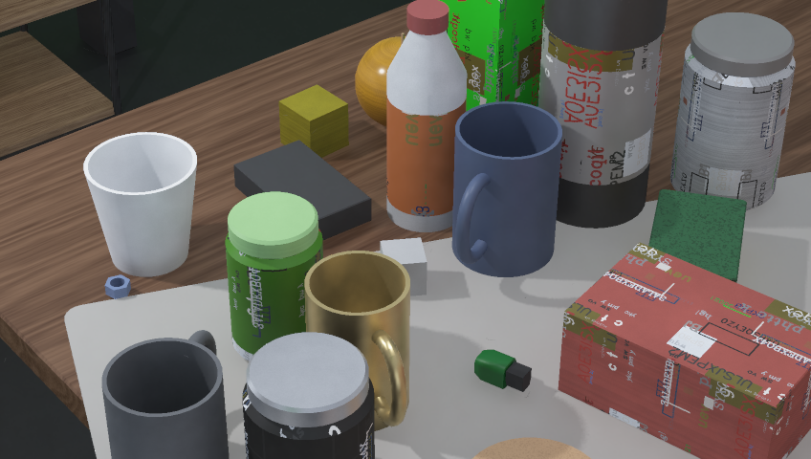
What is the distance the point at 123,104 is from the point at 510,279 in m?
1.608

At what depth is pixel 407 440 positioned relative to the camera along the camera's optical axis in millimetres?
1085

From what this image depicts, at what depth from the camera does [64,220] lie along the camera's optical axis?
1.284 meters

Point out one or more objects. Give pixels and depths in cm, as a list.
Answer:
- jar [309, 400]: 96.9 cm

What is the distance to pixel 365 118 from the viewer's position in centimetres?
140.5

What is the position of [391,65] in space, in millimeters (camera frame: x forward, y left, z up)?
(1221, 10, 119)

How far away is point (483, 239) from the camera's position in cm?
121.0

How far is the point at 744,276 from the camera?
122.7 centimetres

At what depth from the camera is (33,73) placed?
2774 mm

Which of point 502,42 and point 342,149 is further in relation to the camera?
point 342,149

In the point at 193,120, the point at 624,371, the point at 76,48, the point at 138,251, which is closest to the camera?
the point at 624,371

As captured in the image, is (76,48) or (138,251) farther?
(76,48)

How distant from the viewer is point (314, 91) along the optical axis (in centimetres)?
136.3

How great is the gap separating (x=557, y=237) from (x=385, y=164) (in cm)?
16.5

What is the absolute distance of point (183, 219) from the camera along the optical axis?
1209mm

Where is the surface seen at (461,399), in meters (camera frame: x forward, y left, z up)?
(1.118, -0.037, -0.113)

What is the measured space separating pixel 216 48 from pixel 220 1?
0.550 feet

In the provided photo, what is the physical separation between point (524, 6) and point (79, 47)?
1.728 meters
